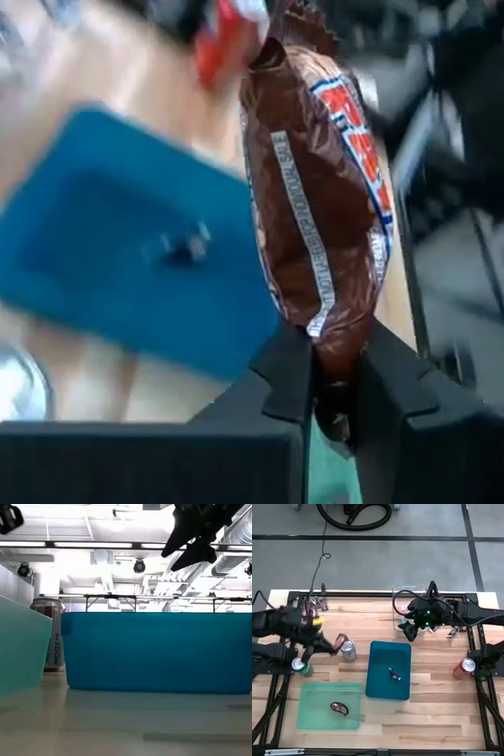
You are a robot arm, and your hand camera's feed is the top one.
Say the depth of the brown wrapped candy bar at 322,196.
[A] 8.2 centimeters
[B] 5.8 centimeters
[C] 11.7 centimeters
A
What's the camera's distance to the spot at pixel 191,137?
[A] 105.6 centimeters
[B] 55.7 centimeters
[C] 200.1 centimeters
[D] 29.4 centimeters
B
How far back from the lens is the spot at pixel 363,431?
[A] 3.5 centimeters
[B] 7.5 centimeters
B
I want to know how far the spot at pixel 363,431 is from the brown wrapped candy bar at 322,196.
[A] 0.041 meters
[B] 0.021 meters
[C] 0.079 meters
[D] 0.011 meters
A
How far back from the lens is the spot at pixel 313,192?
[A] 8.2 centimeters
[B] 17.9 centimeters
A
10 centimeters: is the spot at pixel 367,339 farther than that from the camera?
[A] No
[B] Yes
A
